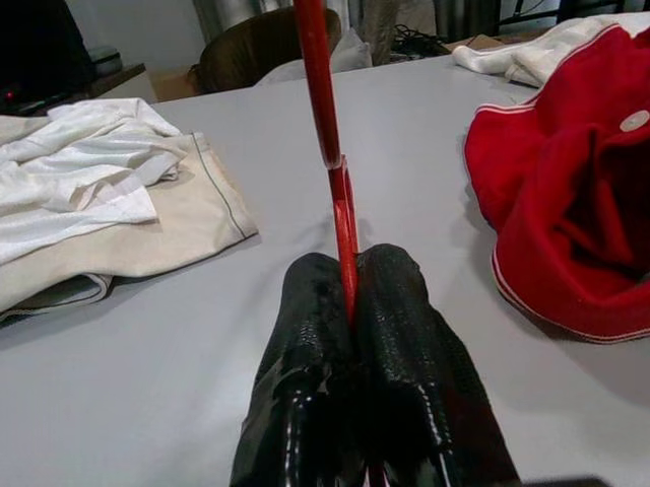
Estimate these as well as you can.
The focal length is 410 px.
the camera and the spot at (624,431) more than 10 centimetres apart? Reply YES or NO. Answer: YES.
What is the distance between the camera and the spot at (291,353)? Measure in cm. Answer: 6.1 centimetres.
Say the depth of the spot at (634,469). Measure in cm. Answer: 13.5 centimetres.
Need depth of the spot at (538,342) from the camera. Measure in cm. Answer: 17.8 centimetres.
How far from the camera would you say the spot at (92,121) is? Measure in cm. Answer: 32.7 centimetres.
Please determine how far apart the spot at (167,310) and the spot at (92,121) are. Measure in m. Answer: 0.206 metres.
